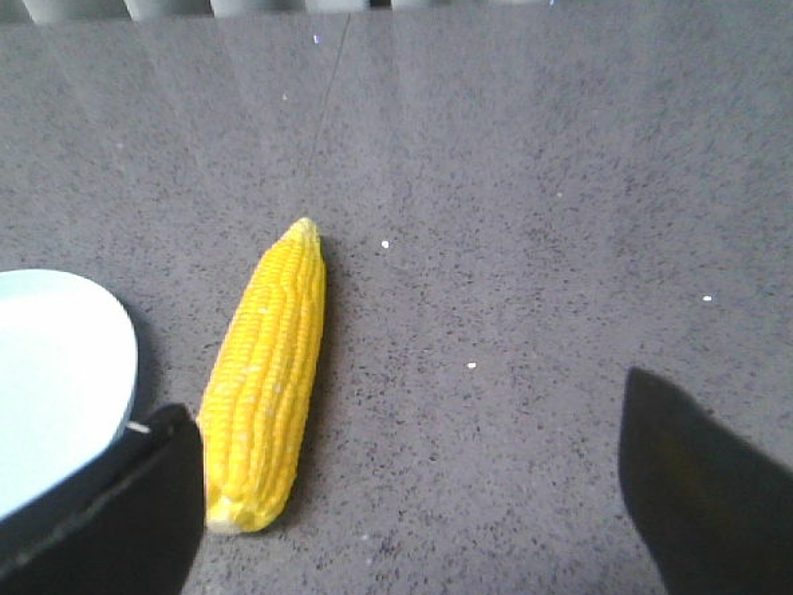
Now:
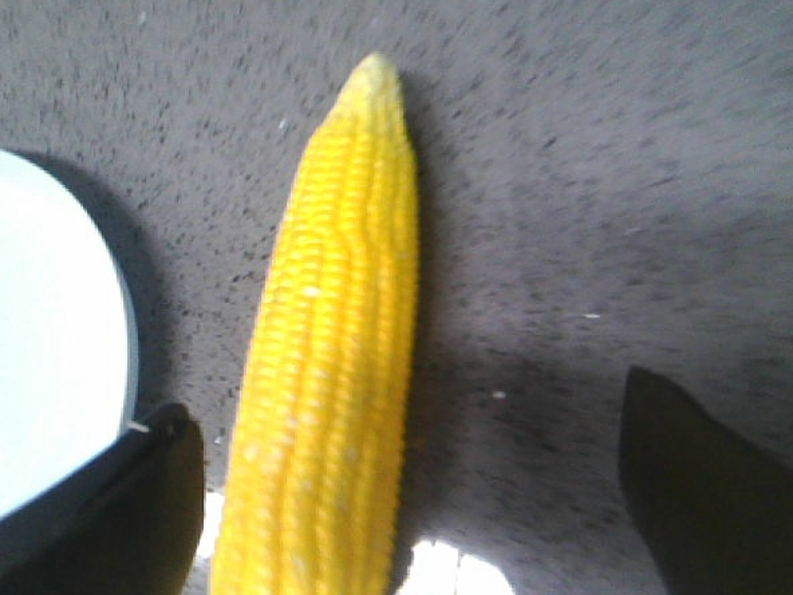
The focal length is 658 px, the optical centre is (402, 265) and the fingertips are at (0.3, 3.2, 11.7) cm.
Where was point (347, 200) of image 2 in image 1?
[285, 272]
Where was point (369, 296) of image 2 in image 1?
[294, 316]
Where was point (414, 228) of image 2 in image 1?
[323, 296]
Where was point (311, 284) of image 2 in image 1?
[261, 307]
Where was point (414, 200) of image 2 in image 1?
[323, 283]
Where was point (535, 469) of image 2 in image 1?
[389, 435]
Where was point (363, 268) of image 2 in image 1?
[292, 302]
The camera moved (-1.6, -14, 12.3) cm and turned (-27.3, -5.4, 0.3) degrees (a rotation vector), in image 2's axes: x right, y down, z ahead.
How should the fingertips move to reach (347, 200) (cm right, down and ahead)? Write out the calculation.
In image 1: (285, 272)
Lens distortion: small
Without the rotation = (285, 272) rotated by (27.3, 5.4, -0.3) degrees = (339, -63)
Parallax in y = -63 − 200 = -263 px
Pixels from centre = -63 − 265 = -328 px
Depth = (focal length × move down − pixels from centre × move ahead) ÷ parallax = (658 × (-14) − (-328) × 12.3) ÷ (-263) = (-9212 − (-4034.4)) ÷ (-263) = -5177.6 ÷ (-263) = 19.7 cm
Right of the camera = (x − centre x) × depth ÷ focal length = (347 − 402) × 19.7 ÷ 658 = -1.6 cm
Down from the camera = (y − centre y) × depth ÷ focal length = (200 − 265) × 19.7 ÷ 658 = -1.9 cm
From the fingertips = (right, down, depth) − fingertips = (-1.6, -1.9, 19.7) − (0.3, 3.2, 11.7) = (-1.9, -5.1, 8.0) cm
If I closed now, would that point be between the fingertips? no
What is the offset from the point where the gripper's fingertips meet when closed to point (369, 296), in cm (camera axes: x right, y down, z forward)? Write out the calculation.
In image 1: (294, 316)
Lens distortion: small
Without the rotation = (294, 316) rotated by (27.3, 5.4, -0.3) degrees = (351, -11)
Parallax in y = -11 − 296 = -307 px
Pixels from centre = -11 − 265 = -276 px
Depth = (focal length × move down − pixels from centre × move ahead) ÷ parallax = (658 × (-14) − (-276) × 12.3) ÷ (-307) = (-9212 − (-3394.8)) ÷ (-307) = -5817.2 ÷ (-307) = 18.9 cm
Right of the camera = (x − centre x) × depth ÷ focal length = (369 − 402) × 18.9 ÷ 658 = -0.9 cm
Down from the camera = (y − centre y) × depth ÷ focal length = (296 − 265) × 18.9 ÷ 658 = 0.9 cm
From the fingertips = (right, down, depth) − fingertips = (-0.9, 0.9, 18.9) − (0.3, 3.2, 11.7) = (-1.2, -2.3, 7.2) cm
If I closed now, would that point be between the fingertips? no
